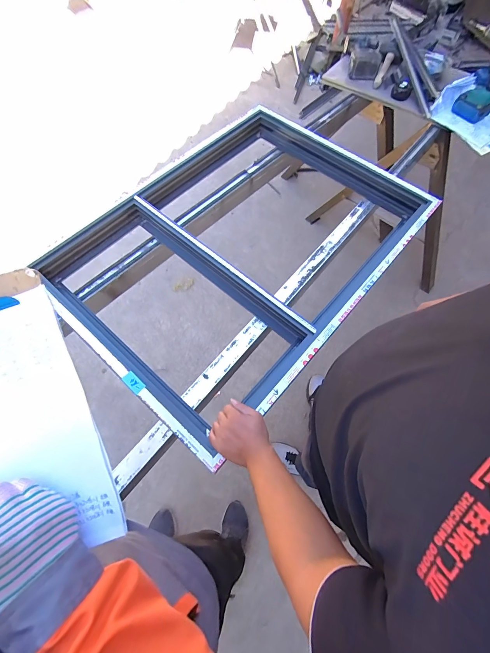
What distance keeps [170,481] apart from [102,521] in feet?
3.43

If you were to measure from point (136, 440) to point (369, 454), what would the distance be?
1.34 m

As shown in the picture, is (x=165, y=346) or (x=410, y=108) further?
(x=165, y=346)

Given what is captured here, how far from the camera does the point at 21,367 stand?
1.134 ft

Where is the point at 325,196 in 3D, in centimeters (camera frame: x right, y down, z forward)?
(46.5, -75.3, 177.0)

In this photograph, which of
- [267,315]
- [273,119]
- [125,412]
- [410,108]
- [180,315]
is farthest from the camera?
[180,315]

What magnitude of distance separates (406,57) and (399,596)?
1652mm

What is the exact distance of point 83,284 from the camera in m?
0.85

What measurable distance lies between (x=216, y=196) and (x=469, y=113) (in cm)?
95.2

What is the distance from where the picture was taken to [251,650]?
1.09 metres

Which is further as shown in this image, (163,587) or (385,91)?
(385,91)

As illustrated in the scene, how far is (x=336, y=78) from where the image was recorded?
123.2 cm

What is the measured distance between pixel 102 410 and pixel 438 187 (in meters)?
1.76

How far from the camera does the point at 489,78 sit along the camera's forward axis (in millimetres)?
1064

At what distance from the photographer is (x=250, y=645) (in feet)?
3.61

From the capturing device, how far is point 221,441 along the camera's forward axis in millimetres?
585

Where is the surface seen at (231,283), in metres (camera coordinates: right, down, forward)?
(-0.036, -0.115, 0.821)

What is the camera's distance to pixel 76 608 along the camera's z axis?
0.883 feet

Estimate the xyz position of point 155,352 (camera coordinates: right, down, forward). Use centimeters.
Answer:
(-45.3, 13.3, 155.2)

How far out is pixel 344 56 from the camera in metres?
1.27

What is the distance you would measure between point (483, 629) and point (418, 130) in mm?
1610

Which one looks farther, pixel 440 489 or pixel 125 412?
pixel 125 412

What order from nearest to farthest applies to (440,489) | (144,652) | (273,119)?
(440,489) < (144,652) < (273,119)
